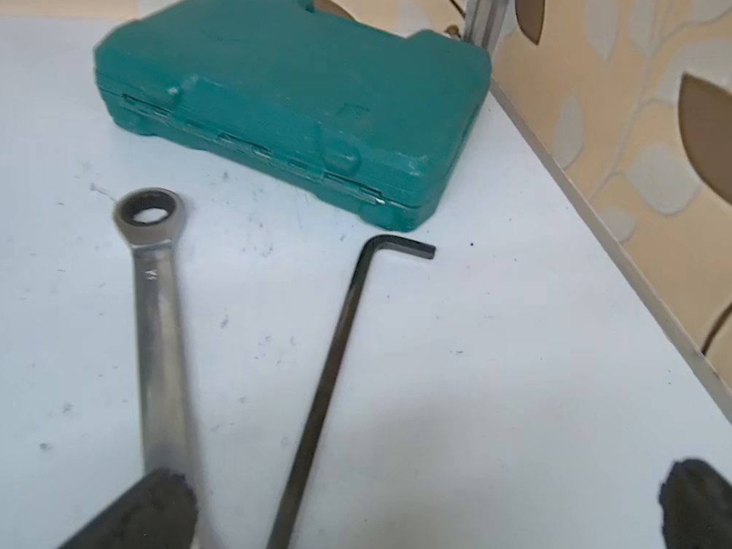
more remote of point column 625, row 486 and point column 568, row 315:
Point column 568, row 315
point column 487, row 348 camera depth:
283 millimetres
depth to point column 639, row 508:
236 millimetres
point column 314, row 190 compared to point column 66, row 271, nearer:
Point column 66, row 271
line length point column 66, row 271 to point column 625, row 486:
313 millimetres
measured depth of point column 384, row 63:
367 millimetres
